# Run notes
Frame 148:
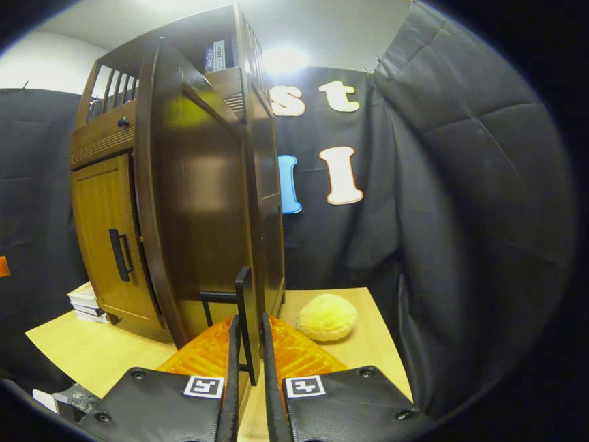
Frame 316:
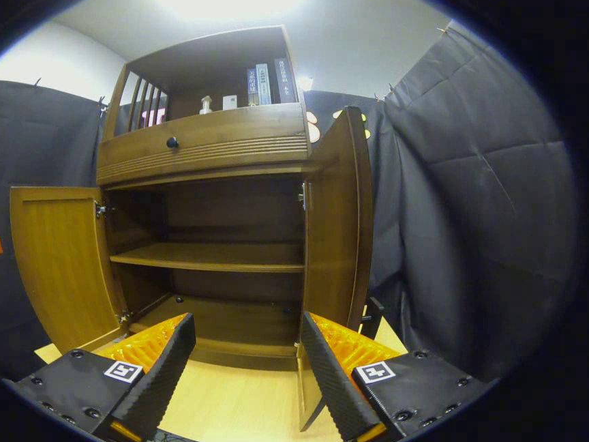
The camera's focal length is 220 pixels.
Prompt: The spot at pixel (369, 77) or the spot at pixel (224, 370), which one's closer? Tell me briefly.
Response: The spot at pixel (224, 370), by the look of it.

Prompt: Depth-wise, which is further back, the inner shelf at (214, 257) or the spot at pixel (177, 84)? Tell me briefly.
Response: The spot at pixel (177, 84) is the farther one.

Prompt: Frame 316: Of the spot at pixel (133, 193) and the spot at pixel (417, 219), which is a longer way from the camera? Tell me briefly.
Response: It's the spot at pixel (417, 219).

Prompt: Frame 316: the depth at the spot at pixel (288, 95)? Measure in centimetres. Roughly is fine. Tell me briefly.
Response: Roughly 51cm.

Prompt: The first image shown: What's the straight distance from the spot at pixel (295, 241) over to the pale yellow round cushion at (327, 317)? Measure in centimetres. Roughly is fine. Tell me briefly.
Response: Approximately 51cm.

